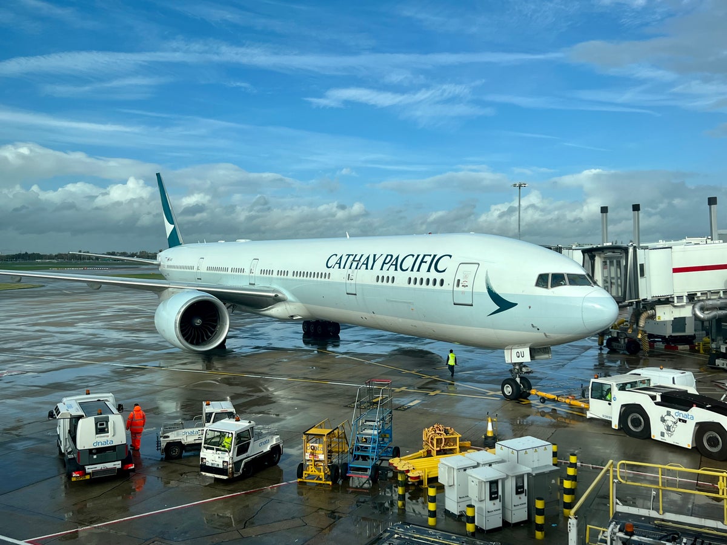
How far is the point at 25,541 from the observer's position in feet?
30.2

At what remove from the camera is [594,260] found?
25.3m

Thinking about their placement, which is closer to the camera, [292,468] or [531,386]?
[292,468]

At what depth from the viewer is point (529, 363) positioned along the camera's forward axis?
24.2 metres

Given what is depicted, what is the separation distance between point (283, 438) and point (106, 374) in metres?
11.4

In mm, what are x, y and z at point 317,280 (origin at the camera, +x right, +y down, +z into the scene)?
(-1957, 345, 24375)

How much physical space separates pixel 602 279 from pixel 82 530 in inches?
874

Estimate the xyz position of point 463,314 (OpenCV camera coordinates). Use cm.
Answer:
(306, 129, 1775)

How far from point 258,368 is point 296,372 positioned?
1.81 metres

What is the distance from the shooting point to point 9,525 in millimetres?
9797

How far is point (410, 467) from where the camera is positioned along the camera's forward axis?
444 inches

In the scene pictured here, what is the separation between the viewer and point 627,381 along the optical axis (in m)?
15.2

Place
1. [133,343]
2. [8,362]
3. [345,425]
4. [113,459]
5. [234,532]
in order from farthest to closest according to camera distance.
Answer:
[133,343], [8,362], [345,425], [113,459], [234,532]

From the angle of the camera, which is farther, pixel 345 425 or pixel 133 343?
pixel 133 343

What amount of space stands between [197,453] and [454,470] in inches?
262

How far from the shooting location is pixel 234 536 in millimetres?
9320

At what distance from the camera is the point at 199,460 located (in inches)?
518

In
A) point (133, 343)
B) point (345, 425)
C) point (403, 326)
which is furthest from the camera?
point (133, 343)

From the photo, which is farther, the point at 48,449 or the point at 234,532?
the point at 48,449

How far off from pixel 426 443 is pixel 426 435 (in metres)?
0.30

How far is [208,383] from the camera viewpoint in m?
20.7

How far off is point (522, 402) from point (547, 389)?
2.27 metres

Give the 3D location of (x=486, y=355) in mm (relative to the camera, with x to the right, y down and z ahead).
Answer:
(5483, 3705, 25672)
